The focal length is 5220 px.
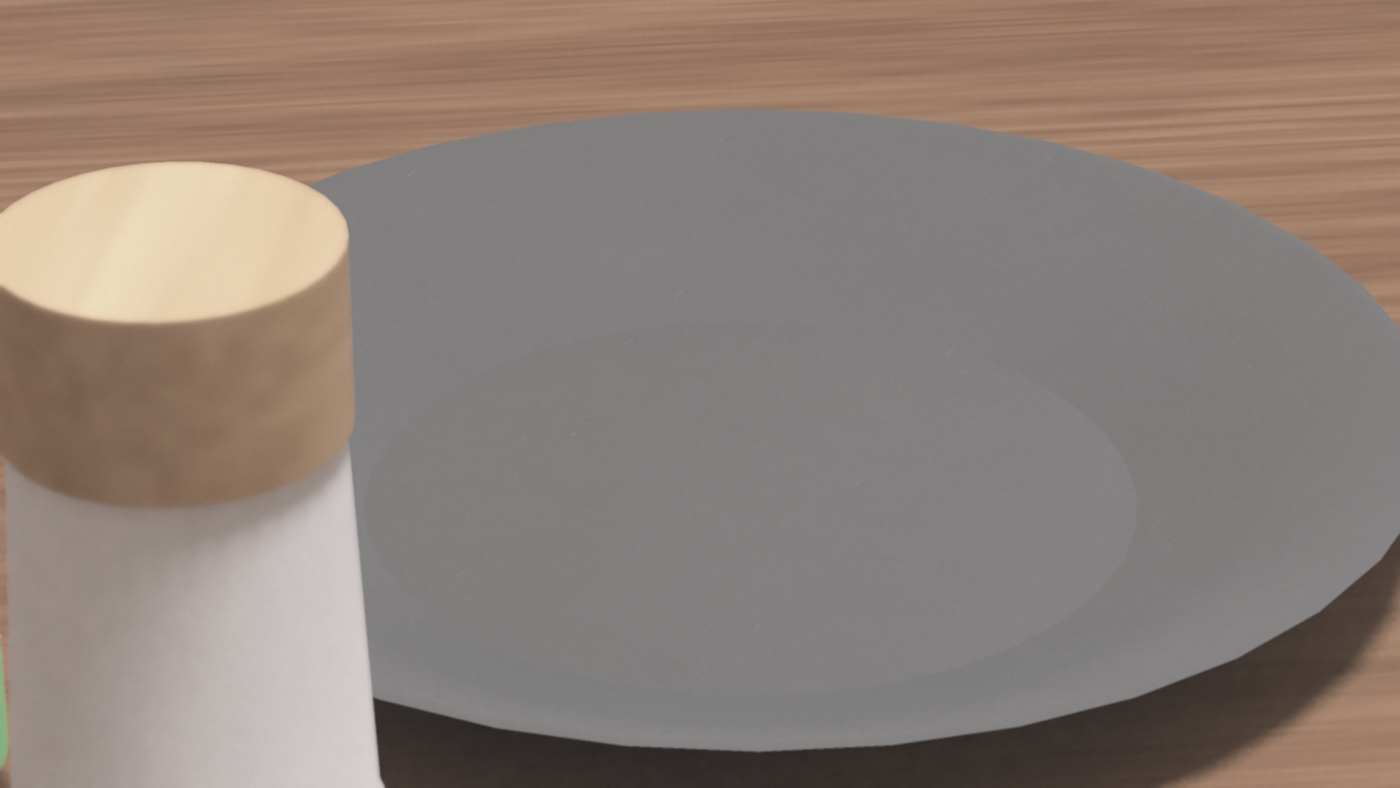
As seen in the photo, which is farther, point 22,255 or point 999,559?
point 999,559

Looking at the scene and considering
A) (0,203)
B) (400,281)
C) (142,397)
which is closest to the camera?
(142,397)

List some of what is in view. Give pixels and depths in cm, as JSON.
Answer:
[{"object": "plate", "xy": [838, 428], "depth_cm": 88.2}]

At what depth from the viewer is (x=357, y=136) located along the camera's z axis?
99.6 centimetres

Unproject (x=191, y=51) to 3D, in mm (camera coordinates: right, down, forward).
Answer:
(-100, -68, 1031)

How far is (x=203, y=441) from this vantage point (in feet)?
1.39

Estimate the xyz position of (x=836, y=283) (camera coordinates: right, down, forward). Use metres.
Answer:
(0.024, -0.020, 0.923)

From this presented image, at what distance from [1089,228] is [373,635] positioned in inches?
6.96

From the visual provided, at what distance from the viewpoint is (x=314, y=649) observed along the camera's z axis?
437 millimetres

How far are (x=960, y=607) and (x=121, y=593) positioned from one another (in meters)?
0.41

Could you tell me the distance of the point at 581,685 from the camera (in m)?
0.80

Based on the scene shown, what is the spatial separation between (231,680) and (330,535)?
0.048 ft

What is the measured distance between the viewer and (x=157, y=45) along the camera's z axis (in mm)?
1034

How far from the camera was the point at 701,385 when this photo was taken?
896 mm

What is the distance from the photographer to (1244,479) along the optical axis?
853 millimetres

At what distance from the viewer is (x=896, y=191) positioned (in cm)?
93.5

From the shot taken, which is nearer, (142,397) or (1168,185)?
(142,397)

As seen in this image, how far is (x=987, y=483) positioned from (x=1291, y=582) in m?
0.08
